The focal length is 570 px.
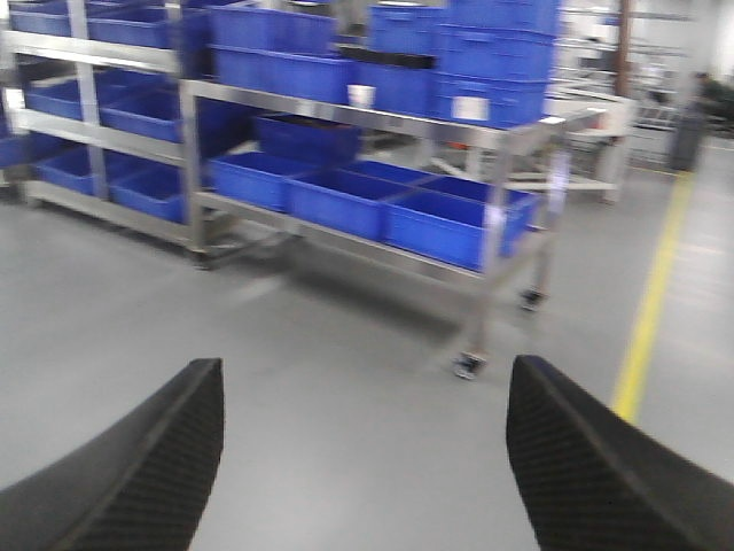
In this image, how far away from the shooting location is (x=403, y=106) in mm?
2058

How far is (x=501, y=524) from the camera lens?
4.753ft

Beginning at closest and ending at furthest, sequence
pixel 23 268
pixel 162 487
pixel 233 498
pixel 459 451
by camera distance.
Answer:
1. pixel 162 487
2. pixel 233 498
3. pixel 459 451
4. pixel 23 268

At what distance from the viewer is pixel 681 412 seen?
1.98 metres

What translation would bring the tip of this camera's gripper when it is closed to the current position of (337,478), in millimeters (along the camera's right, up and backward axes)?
(-80, -569, -1428)

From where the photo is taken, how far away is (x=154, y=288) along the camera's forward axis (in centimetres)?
253.7

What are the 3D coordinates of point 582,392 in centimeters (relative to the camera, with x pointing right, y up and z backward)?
(3.7, -2.3, -10.0)

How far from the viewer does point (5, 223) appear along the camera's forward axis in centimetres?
312.3

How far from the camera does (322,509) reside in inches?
56.79

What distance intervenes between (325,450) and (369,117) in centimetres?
112.5

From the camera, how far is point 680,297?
2949mm

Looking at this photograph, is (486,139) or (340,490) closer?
(340,490)

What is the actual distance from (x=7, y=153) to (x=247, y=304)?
6.407ft

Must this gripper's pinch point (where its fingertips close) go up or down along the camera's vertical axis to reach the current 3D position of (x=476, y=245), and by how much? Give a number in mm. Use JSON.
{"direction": "up", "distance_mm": 73}

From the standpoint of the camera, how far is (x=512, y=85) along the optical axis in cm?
185.1

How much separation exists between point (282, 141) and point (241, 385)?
130.7 cm

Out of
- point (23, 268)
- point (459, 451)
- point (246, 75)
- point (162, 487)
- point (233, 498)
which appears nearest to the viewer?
point (162, 487)

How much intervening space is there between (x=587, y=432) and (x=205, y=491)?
0.232 ft

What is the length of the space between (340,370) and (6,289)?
149.9 cm

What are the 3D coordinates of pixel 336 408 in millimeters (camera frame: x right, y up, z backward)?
(-98, -486, -1835)

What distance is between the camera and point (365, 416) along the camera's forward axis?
71.24 inches

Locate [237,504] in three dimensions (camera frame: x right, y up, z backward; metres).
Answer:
(-0.324, -0.620, -1.435)

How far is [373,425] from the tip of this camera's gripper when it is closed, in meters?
1.72

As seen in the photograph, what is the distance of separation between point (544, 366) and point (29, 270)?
2957 millimetres

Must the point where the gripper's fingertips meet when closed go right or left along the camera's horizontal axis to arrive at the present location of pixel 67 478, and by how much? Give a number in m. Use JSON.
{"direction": "left", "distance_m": 0.039}

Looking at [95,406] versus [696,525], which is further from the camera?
[95,406]
